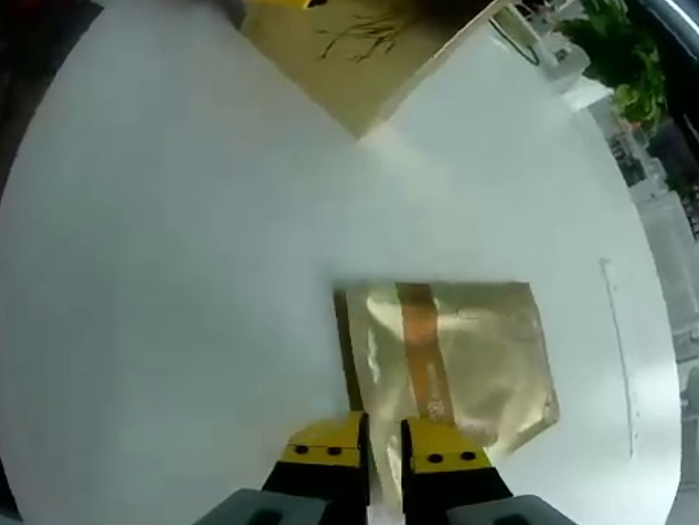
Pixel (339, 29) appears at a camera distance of 0.14 metres.
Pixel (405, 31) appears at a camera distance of 0.13 metres.
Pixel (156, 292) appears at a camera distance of 0.11 metres.
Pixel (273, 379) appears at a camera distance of 0.12 metres.
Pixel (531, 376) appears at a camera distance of 0.19 metres.
